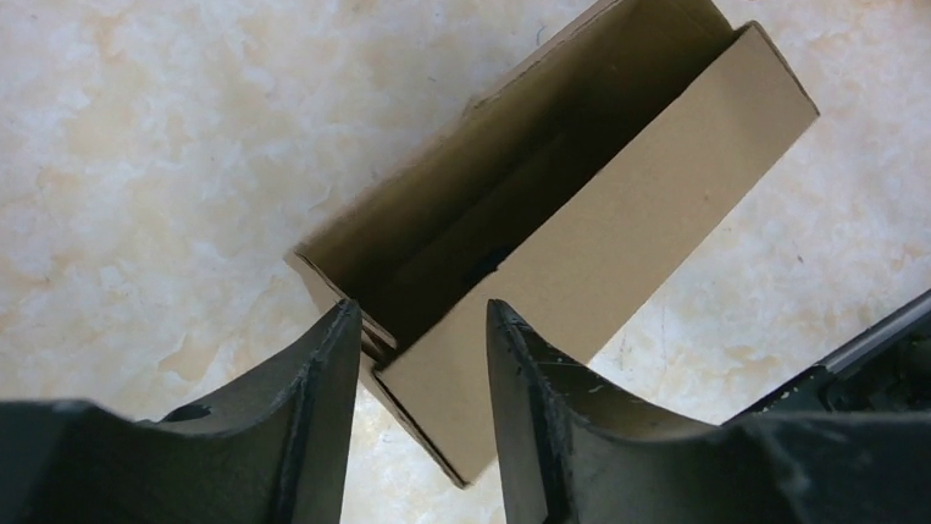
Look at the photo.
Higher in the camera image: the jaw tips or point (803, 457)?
The jaw tips
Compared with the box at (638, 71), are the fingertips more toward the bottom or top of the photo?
Bottom
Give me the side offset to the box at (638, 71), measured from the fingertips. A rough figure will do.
Right by 132 mm
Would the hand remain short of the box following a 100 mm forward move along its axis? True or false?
True
